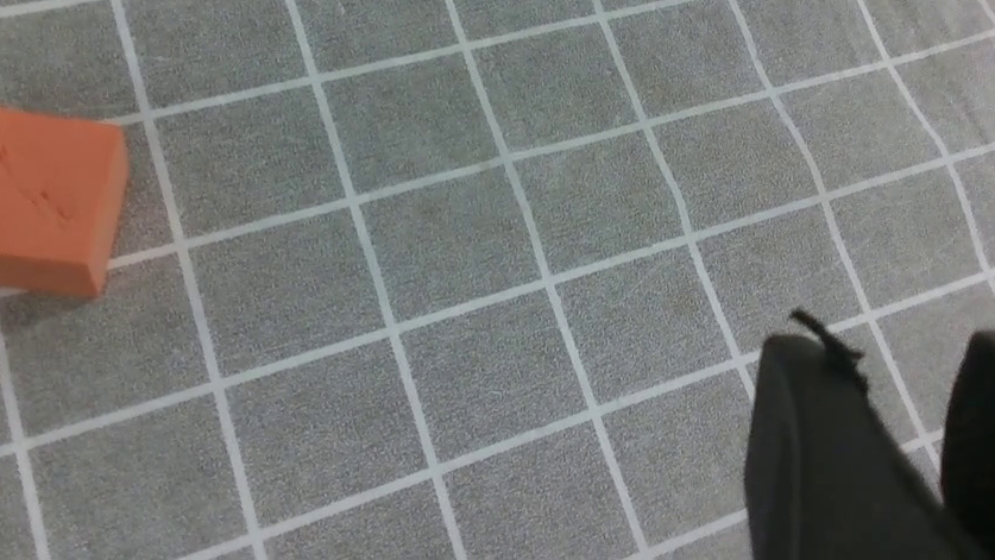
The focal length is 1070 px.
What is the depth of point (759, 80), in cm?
36.0
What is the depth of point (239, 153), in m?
0.305
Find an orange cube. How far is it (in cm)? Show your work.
Location: (25, 225)
Edge pixels: (15, 287), (45, 116)
Size in pixels = √((45 - 15)² + (287 - 116)²) = 174 px
Actual size ≈ 4.3 cm
Depth = focal length · actual size / size in pixels = 1070 · 4.3 / 174 = 26.4 cm
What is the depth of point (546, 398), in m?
0.301
